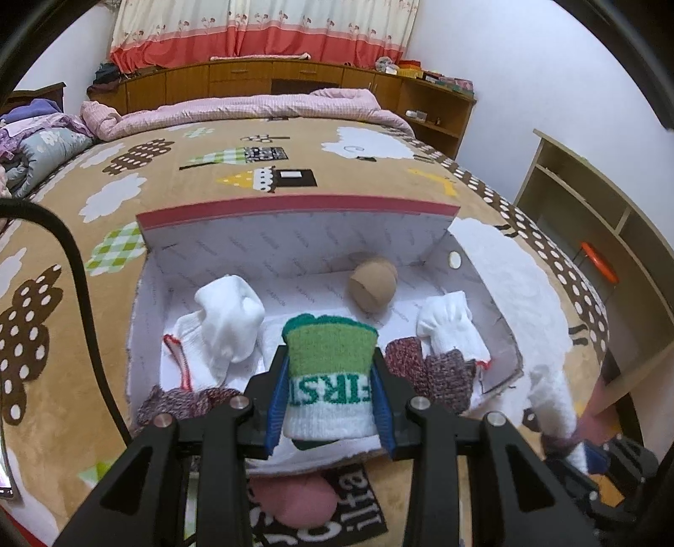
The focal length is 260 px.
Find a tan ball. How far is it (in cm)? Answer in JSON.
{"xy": [373, 284], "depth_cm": 20.5}
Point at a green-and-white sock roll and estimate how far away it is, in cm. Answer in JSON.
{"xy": [331, 370], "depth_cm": 9.6}
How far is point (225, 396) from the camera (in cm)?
13.2
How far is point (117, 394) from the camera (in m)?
0.142
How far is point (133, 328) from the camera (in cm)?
13.4
